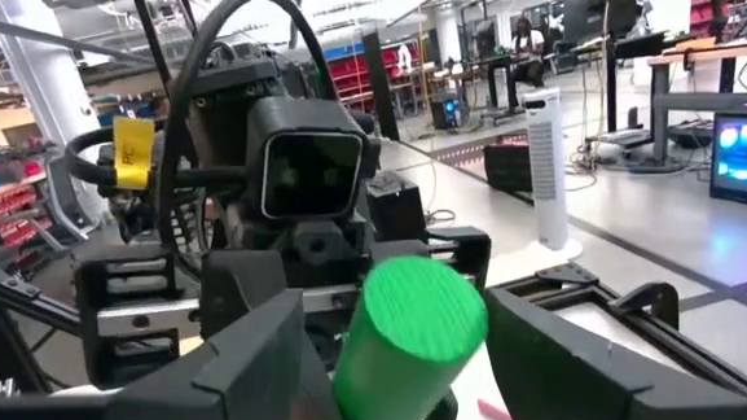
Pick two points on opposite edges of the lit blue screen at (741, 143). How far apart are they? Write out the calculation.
Actual size ≈ 42.5 cm
Edge pixels: (741, 117), (741, 189)
Size in pixels = 189 − 117 = 72 px
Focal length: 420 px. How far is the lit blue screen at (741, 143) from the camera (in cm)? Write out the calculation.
Distance from the camera = focal length × actual size ÷ size in pixels = 420 × 42.5 ÷ 72 = 247.9 cm
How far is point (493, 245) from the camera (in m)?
2.70
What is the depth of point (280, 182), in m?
0.19
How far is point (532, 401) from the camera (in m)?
0.08
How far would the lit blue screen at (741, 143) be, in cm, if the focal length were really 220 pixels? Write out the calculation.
Distance from the camera = focal length × actual size ÷ size in pixels = 220 × 42.5 ÷ 72 = 129.9 cm
